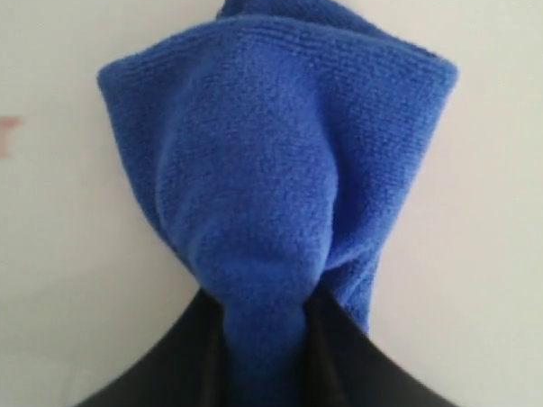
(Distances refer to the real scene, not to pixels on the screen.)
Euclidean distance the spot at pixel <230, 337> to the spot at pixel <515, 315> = 11.5 cm
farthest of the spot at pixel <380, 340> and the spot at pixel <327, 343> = the spot at pixel <380, 340>
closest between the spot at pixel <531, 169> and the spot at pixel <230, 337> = the spot at pixel <230, 337>
